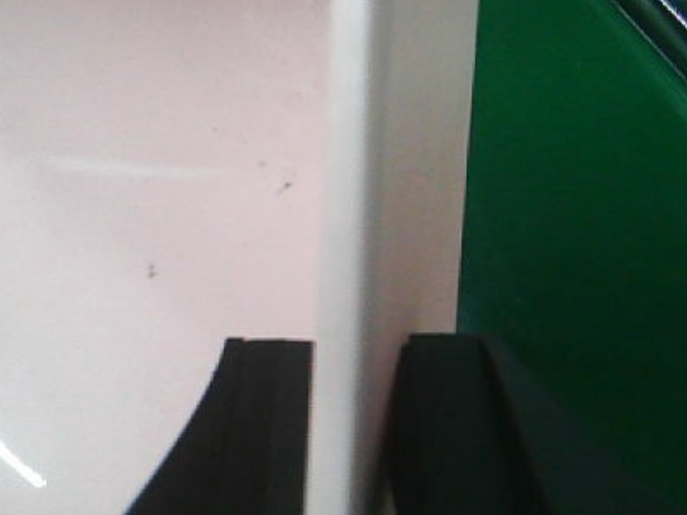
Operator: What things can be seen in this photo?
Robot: In view are a pale pinkish surface with a few dark specks, a whitish upright strip or edge, a green surface, two dark gripper fingers and part of a dark shiny object in the top right corner.
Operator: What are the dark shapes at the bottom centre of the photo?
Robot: They look like the two fingers of the gripper.
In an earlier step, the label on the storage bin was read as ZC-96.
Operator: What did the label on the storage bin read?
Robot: ZC-96
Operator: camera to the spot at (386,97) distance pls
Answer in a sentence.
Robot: The spot at (386,97) sits 101 mm from the camera.
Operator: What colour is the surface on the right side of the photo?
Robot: The surface on the right is dark green.
